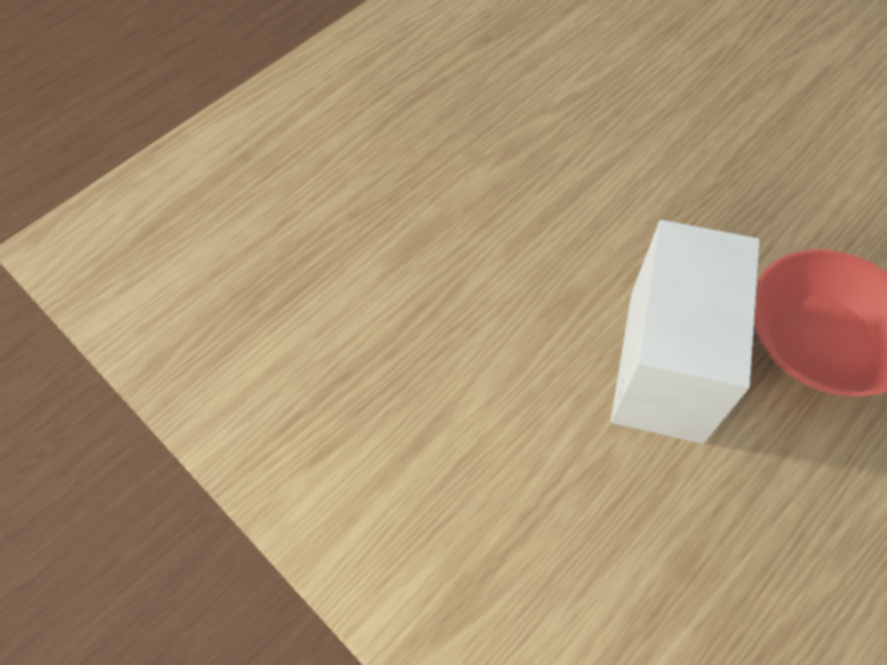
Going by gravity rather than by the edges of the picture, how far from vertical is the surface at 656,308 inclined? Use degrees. 90
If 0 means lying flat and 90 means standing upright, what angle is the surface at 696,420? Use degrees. 90
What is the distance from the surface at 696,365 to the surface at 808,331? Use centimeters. 17
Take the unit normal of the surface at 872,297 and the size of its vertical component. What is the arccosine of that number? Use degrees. 51
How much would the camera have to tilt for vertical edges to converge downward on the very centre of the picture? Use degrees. 29
